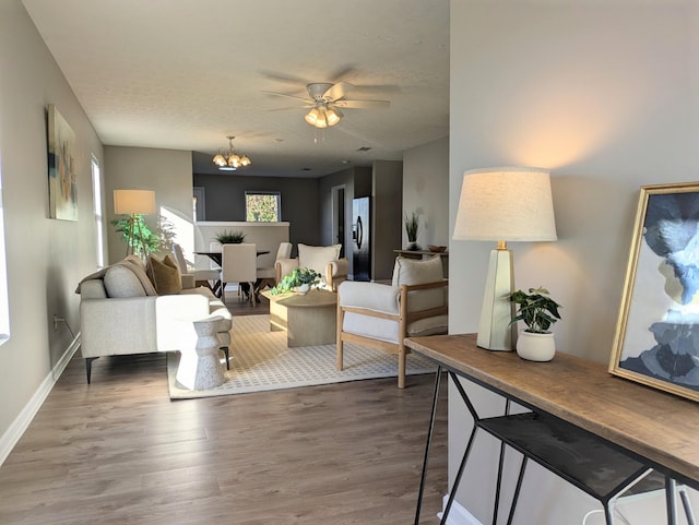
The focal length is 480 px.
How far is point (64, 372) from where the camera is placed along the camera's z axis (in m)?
3.83

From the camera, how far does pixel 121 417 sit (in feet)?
9.59

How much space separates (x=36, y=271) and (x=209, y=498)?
210 centimetres

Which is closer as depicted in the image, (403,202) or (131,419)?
(131,419)

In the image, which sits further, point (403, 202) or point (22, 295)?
point (403, 202)

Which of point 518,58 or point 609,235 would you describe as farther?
point 518,58

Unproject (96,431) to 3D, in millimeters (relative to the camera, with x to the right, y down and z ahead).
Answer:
(-1424, 953, 2719)

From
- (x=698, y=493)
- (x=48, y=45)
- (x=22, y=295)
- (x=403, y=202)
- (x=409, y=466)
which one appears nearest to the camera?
(x=698, y=493)

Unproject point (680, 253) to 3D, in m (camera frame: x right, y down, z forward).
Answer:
(0.70, -0.02, 1.01)

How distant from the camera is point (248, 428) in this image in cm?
275

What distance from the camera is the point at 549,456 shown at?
3.67ft

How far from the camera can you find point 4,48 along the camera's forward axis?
104 inches

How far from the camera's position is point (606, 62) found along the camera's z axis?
4.21ft

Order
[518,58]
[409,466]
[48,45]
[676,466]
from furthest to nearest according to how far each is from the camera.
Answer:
[48,45]
[409,466]
[518,58]
[676,466]

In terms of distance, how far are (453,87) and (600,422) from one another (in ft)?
4.54

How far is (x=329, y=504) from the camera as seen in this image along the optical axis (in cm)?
200

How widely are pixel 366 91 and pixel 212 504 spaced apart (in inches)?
158

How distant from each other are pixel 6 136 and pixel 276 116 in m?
3.53

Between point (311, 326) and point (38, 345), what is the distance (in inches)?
87.6

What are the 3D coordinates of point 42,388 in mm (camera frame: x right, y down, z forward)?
(-2041, 834, 3205)

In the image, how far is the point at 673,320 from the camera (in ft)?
3.31

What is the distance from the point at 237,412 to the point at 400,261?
1546mm

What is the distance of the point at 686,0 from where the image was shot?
1.09 metres
